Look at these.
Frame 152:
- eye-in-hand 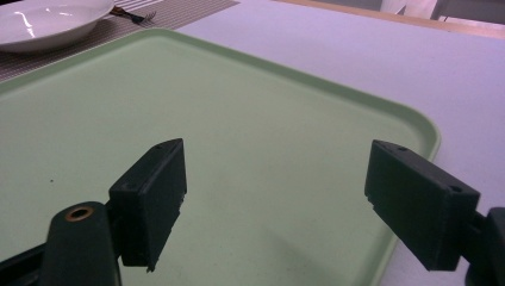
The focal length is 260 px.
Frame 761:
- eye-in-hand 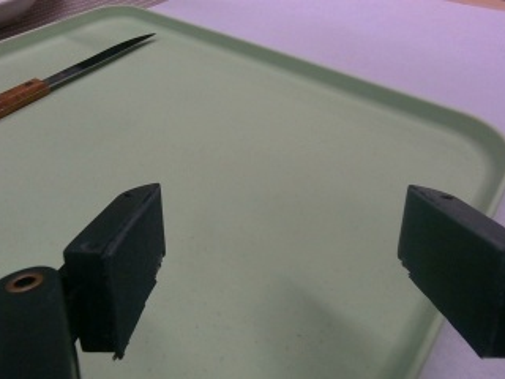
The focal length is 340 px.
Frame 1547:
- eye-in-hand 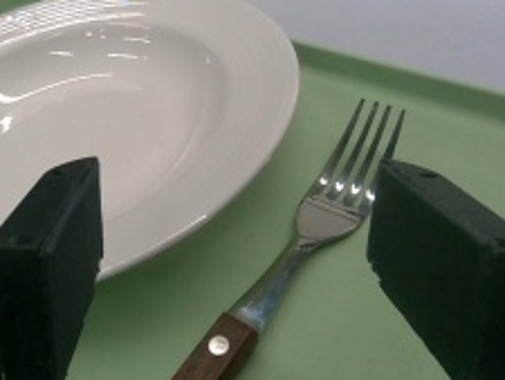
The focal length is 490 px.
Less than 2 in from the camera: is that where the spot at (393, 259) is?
No.
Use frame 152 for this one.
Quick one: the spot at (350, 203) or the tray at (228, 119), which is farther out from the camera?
The tray at (228, 119).
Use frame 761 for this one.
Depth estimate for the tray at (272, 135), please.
Approx. 8.3 in.
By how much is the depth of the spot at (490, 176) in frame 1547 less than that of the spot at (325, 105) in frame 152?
1.3 in.
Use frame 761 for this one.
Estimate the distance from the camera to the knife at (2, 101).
Approx. 9.1 in.
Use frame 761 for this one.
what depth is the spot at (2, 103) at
Approx. 9.1 in.
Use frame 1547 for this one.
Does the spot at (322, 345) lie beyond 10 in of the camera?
No.
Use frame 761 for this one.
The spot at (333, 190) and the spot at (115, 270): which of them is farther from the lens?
The spot at (333, 190).
